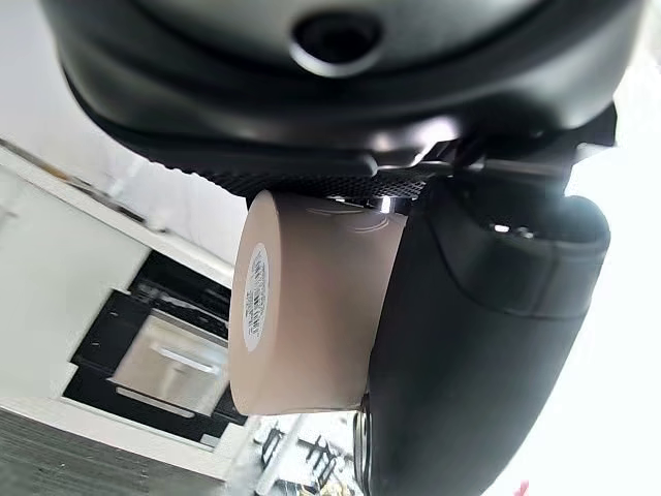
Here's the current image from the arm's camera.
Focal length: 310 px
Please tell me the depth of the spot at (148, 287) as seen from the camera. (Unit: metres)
About 1.04 metres

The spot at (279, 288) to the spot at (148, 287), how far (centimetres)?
About 116 centimetres

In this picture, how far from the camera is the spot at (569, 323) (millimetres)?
About 60 millimetres

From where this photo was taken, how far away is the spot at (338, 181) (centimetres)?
About 9 centimetres

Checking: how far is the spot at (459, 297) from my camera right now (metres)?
About 0.06 metres

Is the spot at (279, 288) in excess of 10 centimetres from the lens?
No

